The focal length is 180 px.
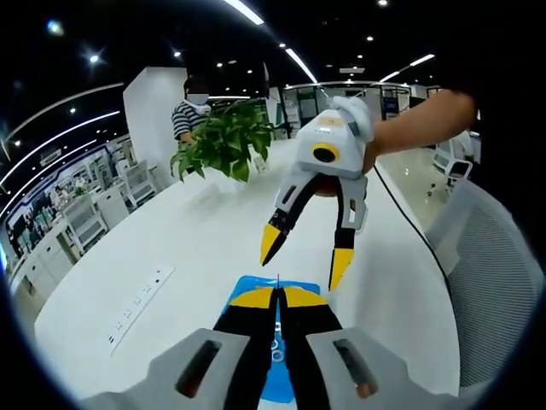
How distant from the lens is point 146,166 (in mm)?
2158

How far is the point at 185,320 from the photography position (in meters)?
0.239

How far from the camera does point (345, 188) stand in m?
0.194

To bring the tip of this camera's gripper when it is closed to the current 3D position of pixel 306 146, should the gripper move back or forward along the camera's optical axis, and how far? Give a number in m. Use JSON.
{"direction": "forward", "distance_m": 0.052}

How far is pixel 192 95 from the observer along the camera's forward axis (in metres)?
1.225

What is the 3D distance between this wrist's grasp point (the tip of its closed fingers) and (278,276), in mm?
205

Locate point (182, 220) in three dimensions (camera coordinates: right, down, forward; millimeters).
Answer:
(-328, 52, 564)

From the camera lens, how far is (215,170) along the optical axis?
1.077 metres

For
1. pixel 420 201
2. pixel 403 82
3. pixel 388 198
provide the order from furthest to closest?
pixel 403 82
pixel 420 201
pixel 388 198

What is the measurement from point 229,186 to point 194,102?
1068 millimetres

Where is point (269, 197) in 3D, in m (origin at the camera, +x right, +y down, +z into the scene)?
(-0.025, -0.027, 0.605)

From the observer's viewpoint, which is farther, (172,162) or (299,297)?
(172,162)

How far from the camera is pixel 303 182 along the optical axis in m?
0.214

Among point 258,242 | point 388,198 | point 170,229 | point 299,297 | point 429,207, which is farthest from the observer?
point 429,207

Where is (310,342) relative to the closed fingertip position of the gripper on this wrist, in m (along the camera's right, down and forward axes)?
(0.008, -0.010, -0.066)

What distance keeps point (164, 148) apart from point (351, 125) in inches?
125.42

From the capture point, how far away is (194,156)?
21.86 inches

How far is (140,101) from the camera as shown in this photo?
2.047 m

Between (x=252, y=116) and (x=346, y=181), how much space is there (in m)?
0.519

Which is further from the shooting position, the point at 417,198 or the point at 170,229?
the point at 417,198

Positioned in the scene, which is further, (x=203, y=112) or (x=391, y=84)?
(x=391, y=84)

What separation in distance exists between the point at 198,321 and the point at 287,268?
0.194 m

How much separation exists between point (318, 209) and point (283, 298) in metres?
0.412

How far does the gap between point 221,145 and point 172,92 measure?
319.5 cm

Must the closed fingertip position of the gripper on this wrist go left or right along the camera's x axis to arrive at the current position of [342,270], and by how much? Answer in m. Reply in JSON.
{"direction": "right", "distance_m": 0.066}

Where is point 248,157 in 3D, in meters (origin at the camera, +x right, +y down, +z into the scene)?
(-0.096, -0.166, 0.600)

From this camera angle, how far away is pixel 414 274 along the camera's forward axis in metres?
0.239
